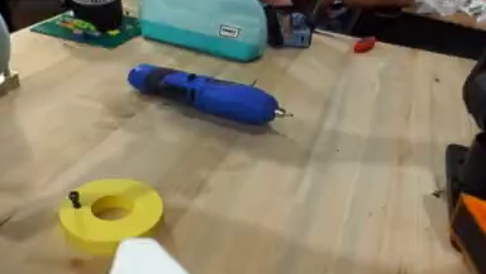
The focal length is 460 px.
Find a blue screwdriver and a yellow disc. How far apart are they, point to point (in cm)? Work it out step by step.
Blue screwdriver: at (205, 91), depth ≈ 58.0 cm
Yellow disc: at (112, 212), depth ≈ 42.5 cm
Offset across the image ≈ 16.1 cm
Depth offset = 58.0 - 42.5 = 15.5 cm
Total distance = sqrt(offset across the image^2 + depth offset^2) = sqrt(16.1^2 + 15.5^2) = 22.3 cm
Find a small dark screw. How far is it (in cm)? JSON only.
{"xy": [74, 201], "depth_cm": 40.1}
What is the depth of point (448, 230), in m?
0.46
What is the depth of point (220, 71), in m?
0.73
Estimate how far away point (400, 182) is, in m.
0.52
